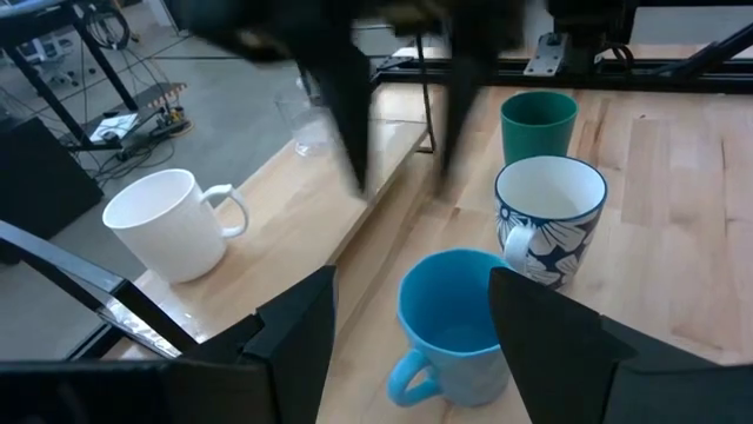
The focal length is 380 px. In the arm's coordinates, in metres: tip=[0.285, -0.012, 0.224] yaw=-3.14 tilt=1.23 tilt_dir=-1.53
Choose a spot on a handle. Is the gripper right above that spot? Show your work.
Handle: pixel (406, 396)
Where the gripper would land: below the image
Offset right in the image: about -0.013 m
Offset up in the image: about 0.047 m
Image right, in the arm's axes = (cos(yaw), sin(yaw)) = (cos(-3.14), sin(-3.14)) = (-1.000, -0.002)
Image up, in the arm's axes = (-sin(yaw), cos(yaw)) = (0.002, -1.000)
Move = offset right * image right + offset up * image up = -0.013 * (-1.000, -0.002) + 0.047 * (0.002, -1.000) = (0.013, -0.047) m
Target = tip + move = (0.285, -0.012) + (0.013, -0.047) = (0.298, -0.059) m
Distance to move = sqrt(0.013^2 + (-0.047)^2) = 0.049 m
Lined up (within 0.02 m)? 0.049 >= 0.02, so no
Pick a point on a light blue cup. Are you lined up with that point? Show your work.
Light blue cup: pixel (442, 299)
Where the gripper would land: below the image
Offset right in the image: about 0.021 m
Offset up in the image: about 0.125 m
Image right, in the arm's axes = (cos(yaw), sin(yaw)) = (cos(-3.14), sin(-3.14)) = (-1.000, -0.002)
Image up, in the arm's axes = (-sin(yaw), cos(yaw)) = (0.002, -1.000)
Move = offset right * image right + offset up * image up = 0.021 * (-1.000, -0.002) + 0.125 * (0.002, -1.000) = (-0.021, -0.125) m
Target = tip + move = (0.285, -0.012) + (-0.021, -0.125) = (0.264, -0.137) m
Distance to move = sqrt((-0.021)^2 + (-0.125)^2) = 0.127 m
Lined up (within 0.02 m)? 0.127 >= 0.02, so no
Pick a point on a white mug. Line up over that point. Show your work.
White mug: pixel (184, 237)
Where the gripper would land: below the image
Offset right in the image: about -0.211 m
Offset up in the image: about 0.186 m
Image right, in the arm's axes = (cos(yaw), sin(yaw)) = (cos(-3.14), sin(-3.14)) = (-1.000, -0.002)
Image up, in the arm's axes = (-sin(yaw), cos(yaw)) = (0.002, -1.000)
Move = offset right * image right + offset up * image up = -0.211 * (-1.000, -0.002) + 0.186 * (0.002, -1.000) = (0.211, -0.186) m
Target = tip + move = (0.285, -0.012) + (0.211, -0.186) = (0.496, -0.198) m
Distance to move = sqrt(0.211^2 + (-0.186)^2) = 0.281 m
Lined up already (within 0.02 m)? 0.281 >= 0.02, so no
